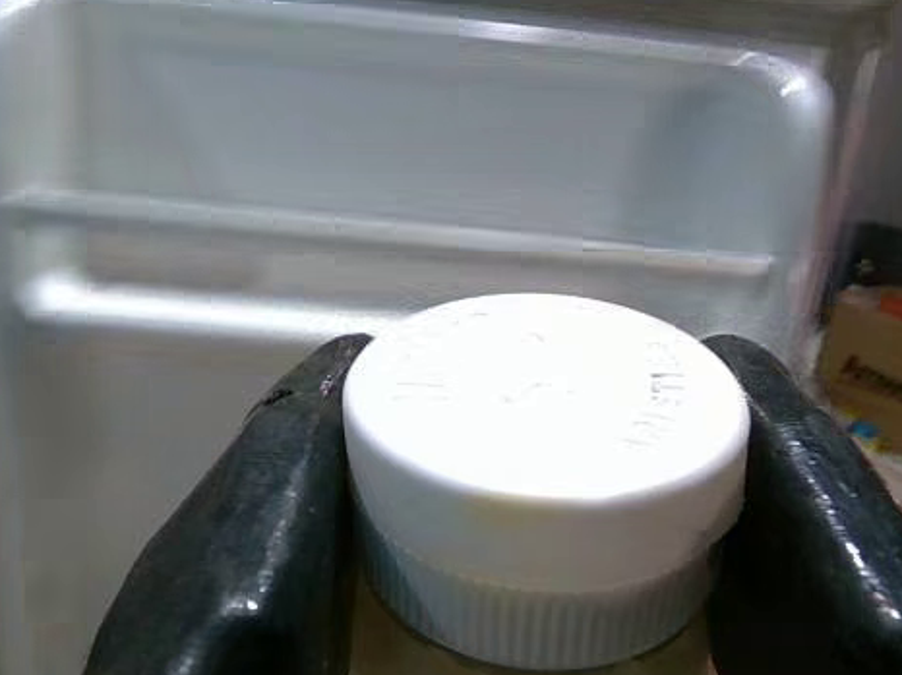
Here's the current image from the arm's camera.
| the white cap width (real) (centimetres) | 3.3 |
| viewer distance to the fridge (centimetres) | 35.8 |
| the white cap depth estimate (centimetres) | 6.4 |
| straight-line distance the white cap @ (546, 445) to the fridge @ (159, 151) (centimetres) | 34.1 |
